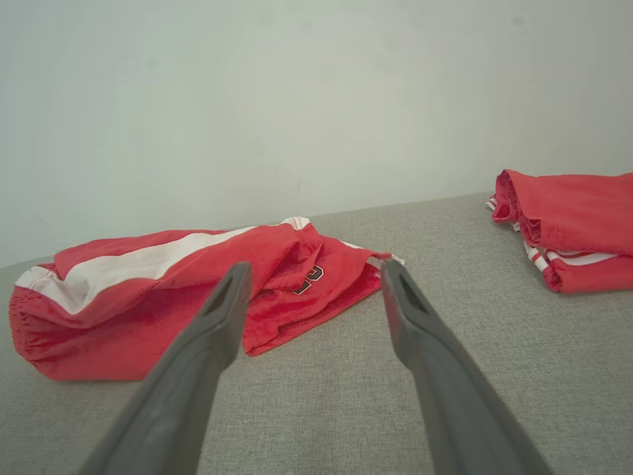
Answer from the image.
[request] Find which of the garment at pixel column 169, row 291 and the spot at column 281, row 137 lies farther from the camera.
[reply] spot at column 281, row 137
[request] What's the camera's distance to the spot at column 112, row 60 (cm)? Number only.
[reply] 55.9
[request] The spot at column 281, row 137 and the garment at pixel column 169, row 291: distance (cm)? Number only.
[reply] 40.4
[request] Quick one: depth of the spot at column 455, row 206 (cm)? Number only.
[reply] 41.7
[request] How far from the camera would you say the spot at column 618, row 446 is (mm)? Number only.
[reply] 144
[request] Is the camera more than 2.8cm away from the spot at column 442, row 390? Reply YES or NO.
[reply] YES
